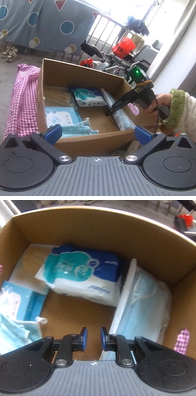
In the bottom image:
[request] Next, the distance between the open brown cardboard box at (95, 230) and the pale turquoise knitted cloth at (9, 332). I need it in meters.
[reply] 0.237 meters.
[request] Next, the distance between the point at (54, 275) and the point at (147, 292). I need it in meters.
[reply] 0.153 meters.
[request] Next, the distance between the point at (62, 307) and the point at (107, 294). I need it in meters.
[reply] 0.084 meters.
